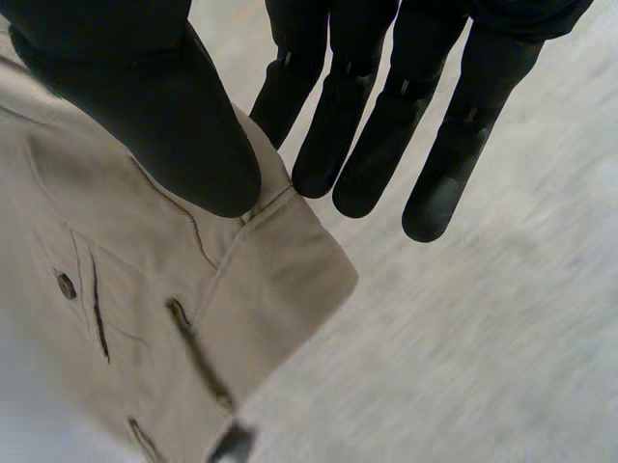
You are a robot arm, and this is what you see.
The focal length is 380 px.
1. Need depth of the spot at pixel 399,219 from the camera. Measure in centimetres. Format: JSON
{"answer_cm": 60.3}
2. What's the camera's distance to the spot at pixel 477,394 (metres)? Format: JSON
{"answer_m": 0.533}
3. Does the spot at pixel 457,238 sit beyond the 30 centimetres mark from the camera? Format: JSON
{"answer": true}
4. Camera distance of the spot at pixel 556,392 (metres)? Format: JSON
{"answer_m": 0.516}
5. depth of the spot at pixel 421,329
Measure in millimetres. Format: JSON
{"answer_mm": 564}
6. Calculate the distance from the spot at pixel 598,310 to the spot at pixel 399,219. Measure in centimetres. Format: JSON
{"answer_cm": 30.1}
